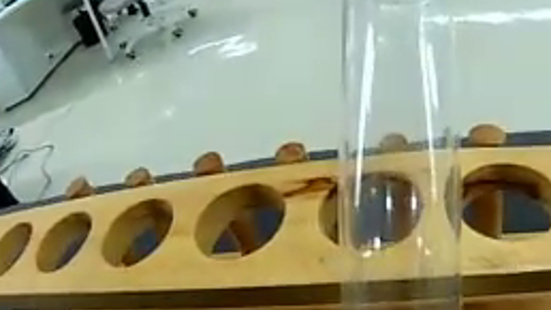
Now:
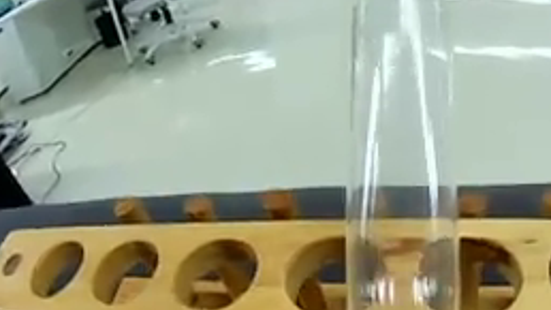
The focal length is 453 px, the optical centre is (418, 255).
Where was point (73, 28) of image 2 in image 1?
[52, 32]
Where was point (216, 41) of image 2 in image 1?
[195, 29]
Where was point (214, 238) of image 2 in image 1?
[143, 199]
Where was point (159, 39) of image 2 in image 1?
[138, 33]
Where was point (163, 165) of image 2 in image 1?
[151, 157]
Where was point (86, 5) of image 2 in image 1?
[62, 7]
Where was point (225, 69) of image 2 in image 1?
[206, 56]
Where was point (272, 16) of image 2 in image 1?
out of view
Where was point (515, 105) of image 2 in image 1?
[499, 69]
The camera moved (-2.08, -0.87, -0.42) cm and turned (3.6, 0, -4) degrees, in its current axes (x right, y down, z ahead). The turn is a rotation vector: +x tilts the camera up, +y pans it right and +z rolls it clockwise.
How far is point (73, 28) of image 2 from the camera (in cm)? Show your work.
In image 1: (52, 32)
Lens distortion: too large to triangulate
Depth by eye ≈ 240.8 cm
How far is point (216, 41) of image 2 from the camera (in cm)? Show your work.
In image 1: (195, 29)
Lens distortion: too large to triangulate
Depth by eye ≈ 235.3 cm
